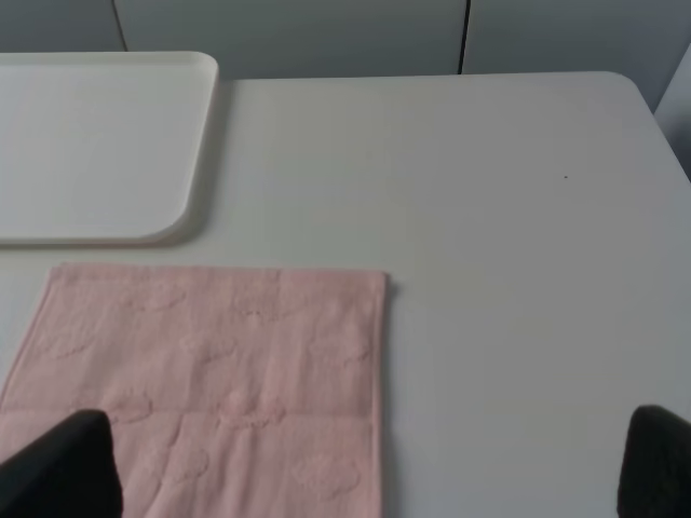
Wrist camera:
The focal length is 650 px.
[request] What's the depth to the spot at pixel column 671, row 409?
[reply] Roughly 40.2 cm
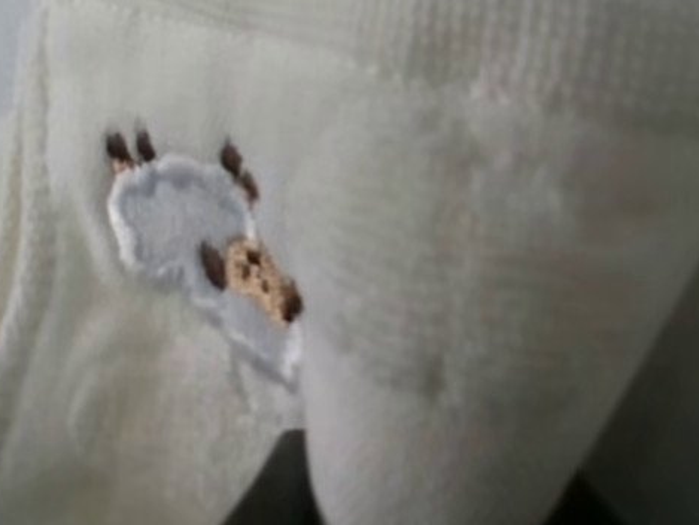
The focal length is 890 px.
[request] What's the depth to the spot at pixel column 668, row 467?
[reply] Roughly 10.3 cm
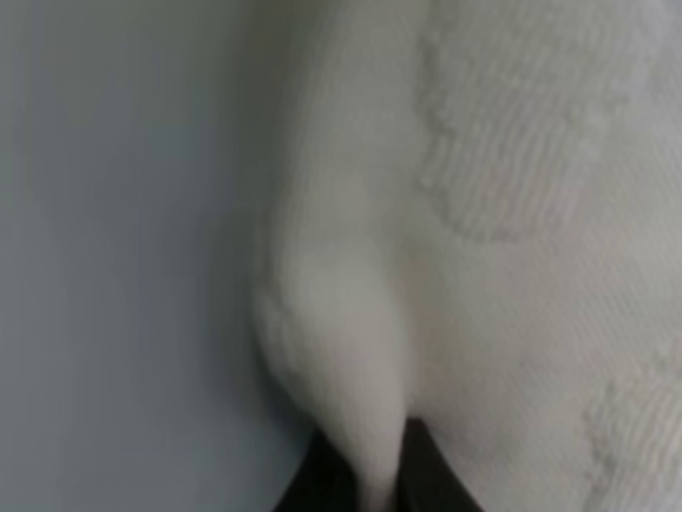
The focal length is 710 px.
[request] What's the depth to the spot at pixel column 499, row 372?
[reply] Roughly 9.9 cm
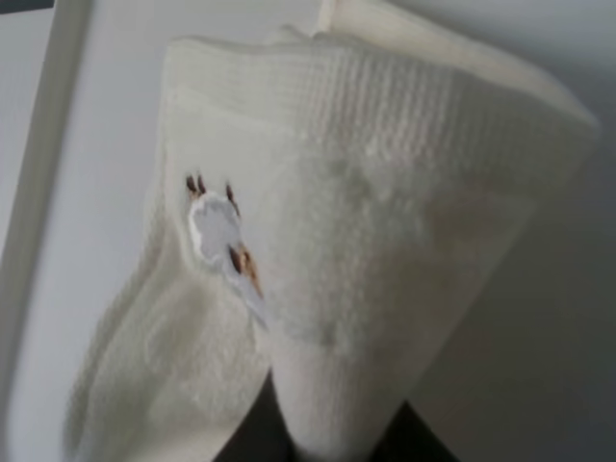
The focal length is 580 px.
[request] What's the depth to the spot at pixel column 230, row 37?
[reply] Roughly 20.3 cm
